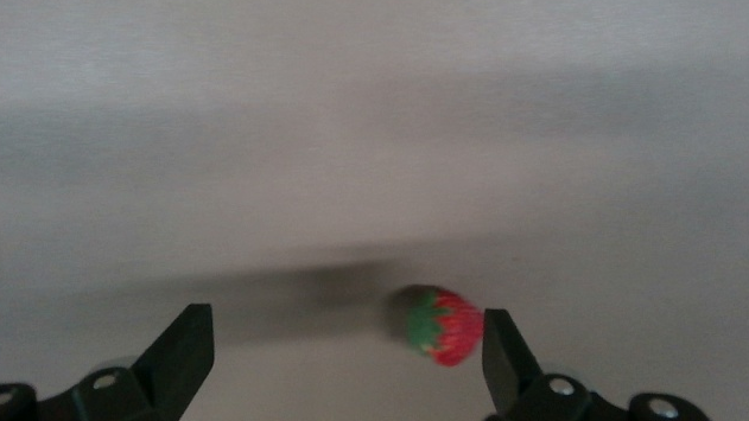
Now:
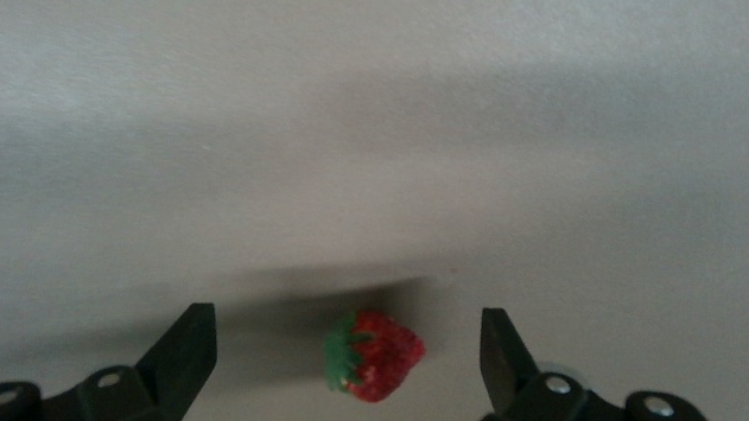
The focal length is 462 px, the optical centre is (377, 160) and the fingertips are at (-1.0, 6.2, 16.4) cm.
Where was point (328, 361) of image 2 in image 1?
[412, 328]
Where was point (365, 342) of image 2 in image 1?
[443, 315]
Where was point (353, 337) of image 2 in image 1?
[434, 311]
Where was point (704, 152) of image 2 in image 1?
[718, 150]
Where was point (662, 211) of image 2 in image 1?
[678, 203]
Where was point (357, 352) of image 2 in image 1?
[438, 324]
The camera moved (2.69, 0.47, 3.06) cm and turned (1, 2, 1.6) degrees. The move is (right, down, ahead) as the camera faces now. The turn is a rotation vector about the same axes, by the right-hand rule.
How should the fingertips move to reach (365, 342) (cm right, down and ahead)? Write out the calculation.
In image 1: (443, 315)
Lens distortion: small
With the camera's turn undone = (443, 315) rotated by (-1, -2, -1.6) degrees = (431, 322)
Disparity in x = 431 - 365 = 66 px
Pixels from centre = 431 - 377 = 54 px
Depth = (focal length * move right - pixels from centre * move ahead) / disparity = (462 * 2.69 - 54 * 3.06) / 66 = (1242.78 - 165.24) / 66 = 1077.54 / 66 = 16.3 cm
Right of the camera = (x - centre x) * depth / focal length = (365 - 377) * 16.3 / 462 = -0.4 cm
Down from the camera = (y - centre y) * depth / focal length = (342 - 160) * 16.3 / 462 = 6.4 cm
From the fingertips = (right, down, depth) - fingertips = (-0.4, 6.4, 16.3) - (-1.0, 6.2, 16.4) = (0.6, 0.2, -0.1) cm
Between the fingers? yes
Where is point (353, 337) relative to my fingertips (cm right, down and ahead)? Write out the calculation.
In image 1: (434, 311)
Lens distortion: small
With the camera's turn undone = (434, 311) rotated by (-1, -2, -1.6) degrees = (422, 318)
Disparity in x = 422 - 353 = 69 px
Pixels from centre = 422 - 377 = 45 px
Depth = (focal length * move right - pixels from centre * move ahead) / disparity = (462 * 2.69 - 45 * 3.06) / 69 = (1242.78 - 137.7) / 69 = 1105.08 / 69 = 16.0 cm
Right of the camera = (x - centre x) * depth / focal length = (353 - 377) * 16.0 / 462 = -0.8 cm
Down from the camera = (y - centre y) * depth / focal length = (337 - 160) * 16.0 / 462 = 6.1 cm
From the fingertips = (right, down, depth) - fingertips = (-0.8, 6.1, 16.0) - (-1.0, 6.2, 16.4) = (0.2, -0.1, -0.4) cm
Between the fingers? yes
